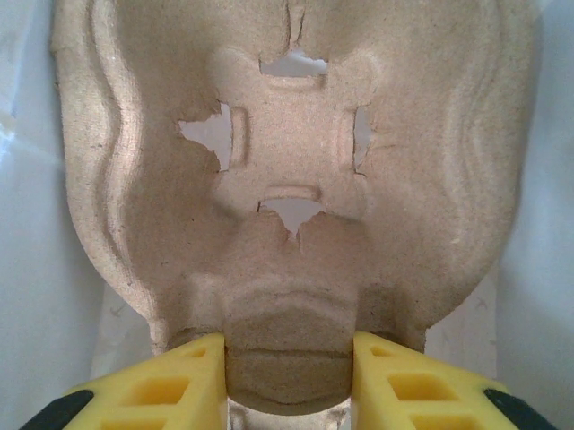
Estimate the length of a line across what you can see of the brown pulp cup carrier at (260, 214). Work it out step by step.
Actual size ≈ 9.9 cm
Endpoints: (71, 214), (514, 214)
Size in pixels = 514 - 71 = 443 px
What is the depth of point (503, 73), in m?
0.073
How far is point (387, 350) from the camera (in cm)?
7.9
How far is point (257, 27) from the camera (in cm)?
8.3
